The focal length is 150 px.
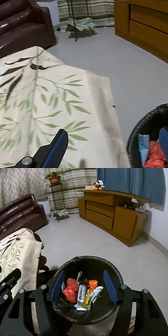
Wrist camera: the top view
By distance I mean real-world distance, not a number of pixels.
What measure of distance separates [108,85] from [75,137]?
0.451ft

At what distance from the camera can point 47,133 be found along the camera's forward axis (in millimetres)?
174

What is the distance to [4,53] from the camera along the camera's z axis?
4.838ft

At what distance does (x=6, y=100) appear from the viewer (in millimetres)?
244

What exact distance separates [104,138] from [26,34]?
171.5 cm

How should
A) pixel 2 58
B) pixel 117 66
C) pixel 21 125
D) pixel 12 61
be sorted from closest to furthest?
pixel 21 125
pixel 12 61
pixel 2 58
pixel 117 66

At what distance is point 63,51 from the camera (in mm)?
1738

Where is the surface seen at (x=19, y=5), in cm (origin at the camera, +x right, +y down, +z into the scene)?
(-101.5, -116.2, 180.8)

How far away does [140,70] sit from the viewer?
1.20m

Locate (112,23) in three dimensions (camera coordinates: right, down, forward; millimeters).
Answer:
(411, -947, 2082)

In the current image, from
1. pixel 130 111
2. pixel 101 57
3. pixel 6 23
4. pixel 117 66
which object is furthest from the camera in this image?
pixel 6 23

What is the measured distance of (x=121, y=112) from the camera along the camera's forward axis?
2.970 feet

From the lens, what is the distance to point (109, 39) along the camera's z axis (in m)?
1.77

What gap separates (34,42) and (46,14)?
0.37m

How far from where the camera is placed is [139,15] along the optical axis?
1274 millimetres

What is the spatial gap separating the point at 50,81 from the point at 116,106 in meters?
0.76

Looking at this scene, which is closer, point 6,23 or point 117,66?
point 117,66

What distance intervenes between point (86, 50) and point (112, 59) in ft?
1.23

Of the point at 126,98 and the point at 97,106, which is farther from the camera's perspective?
the point at 126,98

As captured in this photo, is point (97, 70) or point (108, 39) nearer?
point (97, 70)

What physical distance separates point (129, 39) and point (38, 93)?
1.59 m

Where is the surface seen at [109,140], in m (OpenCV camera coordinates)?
(0.029, 0.067, 0.163)

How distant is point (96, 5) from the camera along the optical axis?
1902mm
